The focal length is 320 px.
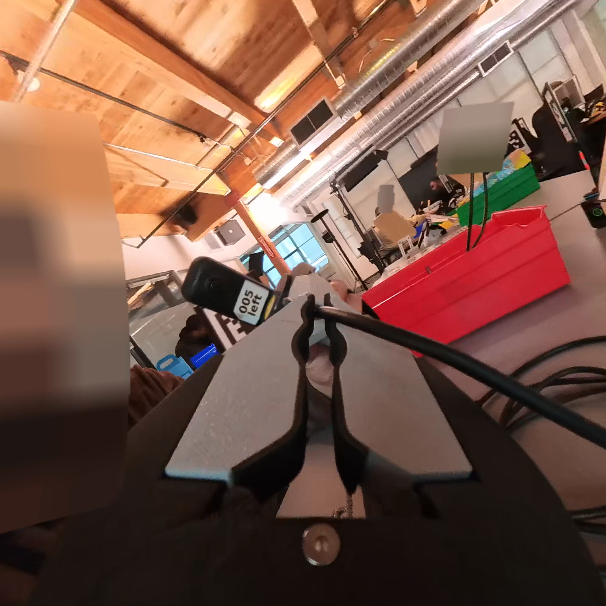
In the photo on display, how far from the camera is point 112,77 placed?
3090mm

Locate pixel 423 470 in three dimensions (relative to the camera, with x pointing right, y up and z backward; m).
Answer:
(0.025, -0.035, -0.061)

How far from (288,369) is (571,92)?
4.811 m

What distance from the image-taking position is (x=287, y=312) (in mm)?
118

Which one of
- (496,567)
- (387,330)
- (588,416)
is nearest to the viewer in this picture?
(496,567)

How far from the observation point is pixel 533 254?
38.0cm

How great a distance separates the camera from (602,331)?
0.269 m

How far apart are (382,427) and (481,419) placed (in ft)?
0.080

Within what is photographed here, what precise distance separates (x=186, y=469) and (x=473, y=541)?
5.4 centimetres

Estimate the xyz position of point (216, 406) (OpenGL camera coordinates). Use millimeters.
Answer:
(-21, -26, -78)

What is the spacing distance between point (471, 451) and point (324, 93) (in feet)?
19.525

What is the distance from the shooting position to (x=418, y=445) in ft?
0.217

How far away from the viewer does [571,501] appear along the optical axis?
161mm

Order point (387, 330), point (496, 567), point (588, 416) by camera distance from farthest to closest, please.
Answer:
point (588, 416)
point (387, 330)
point (496, 567)

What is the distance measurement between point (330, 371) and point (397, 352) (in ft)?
0.591

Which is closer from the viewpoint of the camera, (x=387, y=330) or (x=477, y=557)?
(x=477, y=557)

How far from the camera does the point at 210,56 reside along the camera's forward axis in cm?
353.5

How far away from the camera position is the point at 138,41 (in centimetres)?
269.6

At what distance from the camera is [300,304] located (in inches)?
4.81

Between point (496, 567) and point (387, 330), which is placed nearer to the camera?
point (496, 567)

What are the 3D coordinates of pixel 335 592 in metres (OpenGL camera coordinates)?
(0.005, -0.041, -0.041)

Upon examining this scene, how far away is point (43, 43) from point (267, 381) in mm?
2848
